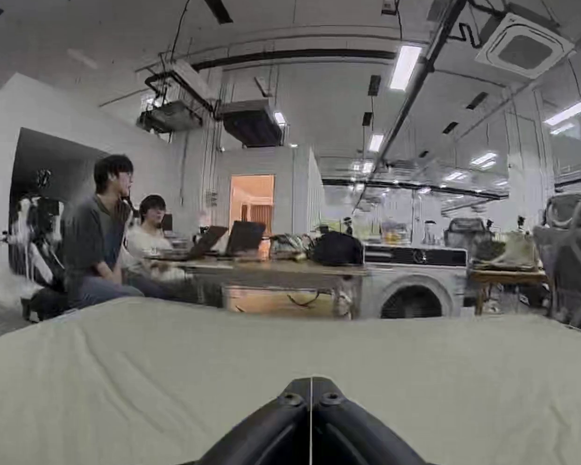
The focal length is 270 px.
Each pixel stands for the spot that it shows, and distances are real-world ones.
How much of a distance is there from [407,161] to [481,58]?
6.19m

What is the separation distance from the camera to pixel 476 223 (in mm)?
2148

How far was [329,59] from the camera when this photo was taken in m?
5.56

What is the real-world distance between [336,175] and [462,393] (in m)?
8.51

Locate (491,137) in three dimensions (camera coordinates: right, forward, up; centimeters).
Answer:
(563.0, 591.1, 292.3)

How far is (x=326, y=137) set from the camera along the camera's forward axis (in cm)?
869.9

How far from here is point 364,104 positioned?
7.38 meters

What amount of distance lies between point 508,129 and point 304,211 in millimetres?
5802

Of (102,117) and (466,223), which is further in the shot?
(102,117)

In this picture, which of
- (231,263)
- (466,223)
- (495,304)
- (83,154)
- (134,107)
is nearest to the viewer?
(231,263)

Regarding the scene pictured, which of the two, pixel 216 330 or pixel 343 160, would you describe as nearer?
pixel 216 330

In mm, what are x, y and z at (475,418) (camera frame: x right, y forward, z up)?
(311, 297, -305)

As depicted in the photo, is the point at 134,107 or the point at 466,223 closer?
the point at 466,223

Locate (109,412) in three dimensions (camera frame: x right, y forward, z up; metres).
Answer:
(-0.300, 0.295, -0.276)

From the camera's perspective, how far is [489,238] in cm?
202.7

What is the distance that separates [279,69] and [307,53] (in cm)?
297.0

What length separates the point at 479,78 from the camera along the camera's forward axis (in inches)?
192.69

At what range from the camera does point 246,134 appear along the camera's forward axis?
5711mm

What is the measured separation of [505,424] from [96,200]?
185.9cm

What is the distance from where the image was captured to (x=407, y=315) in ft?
4.18

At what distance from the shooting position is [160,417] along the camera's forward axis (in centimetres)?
31.6

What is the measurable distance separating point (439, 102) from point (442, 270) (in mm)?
7642

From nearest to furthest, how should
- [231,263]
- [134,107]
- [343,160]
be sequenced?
[231,263]
[134,107]
[343,160]
